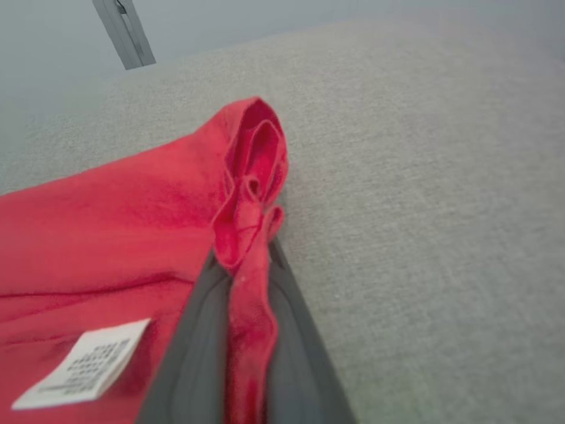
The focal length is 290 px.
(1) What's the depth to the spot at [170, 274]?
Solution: The z-distance from the camera to the spot at [170, 274] is 4.5 in.
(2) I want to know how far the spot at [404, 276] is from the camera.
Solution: The z-distance from the camera to the spot at [404, 276] is 4.7 in.
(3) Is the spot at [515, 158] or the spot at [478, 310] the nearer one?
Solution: Depth-wise, of the spot at [515, 158] and the spot at [478, 310], the nearer is the spot at [478, 310].
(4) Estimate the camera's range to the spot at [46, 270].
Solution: Along the camera's viewing axis, the spot at [46, 270] is 4.7 in out.
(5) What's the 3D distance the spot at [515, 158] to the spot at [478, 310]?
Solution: In the real scene, the spot at [515, 158] and the spot at [478, 310] are separated by 3.5 in, point to point.
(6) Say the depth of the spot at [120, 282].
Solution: As far as I can tell, the spot at [120, 282] is 4.5 in from the camera.
